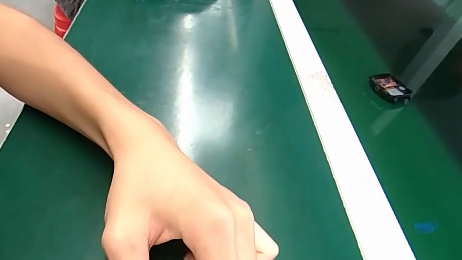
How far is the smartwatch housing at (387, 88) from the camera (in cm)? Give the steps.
Endpoints: (372, 75), (406, 101)
True span ≈ 5.4 cm
Apparent span = √((406 − 372)² + (101 − 75)²) = 43 px
Focal length ≈ 300 px
Depth = focal length × true span / apparent span = 300 × 5.4 / 43 = 37.7 cm
